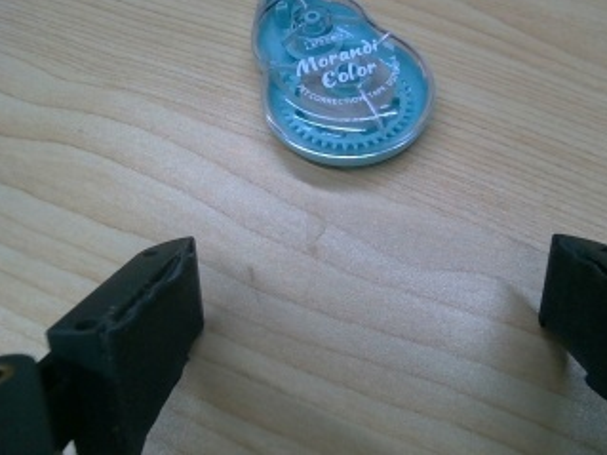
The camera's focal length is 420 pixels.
In this image, is the spot at pixel 42,303 over 0.06 metres away from the camera?
Answer:
yes
What's the distance to the spot at pixel 381,71 from the camera position (metres)?
Answer:
0.121
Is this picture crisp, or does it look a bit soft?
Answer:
It looks a bit soft and grainy, though the larger lettering is still readable.
The teal correction tape at 345,79 — depth (metres)?
Answer:
0.120
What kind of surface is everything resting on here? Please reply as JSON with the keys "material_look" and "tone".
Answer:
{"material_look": "wood grain", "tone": "light"}
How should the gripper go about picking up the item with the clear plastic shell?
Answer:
Move forward until the jaws are on either side of its rounded body, then close gently so the plastic shell doesn't crack.
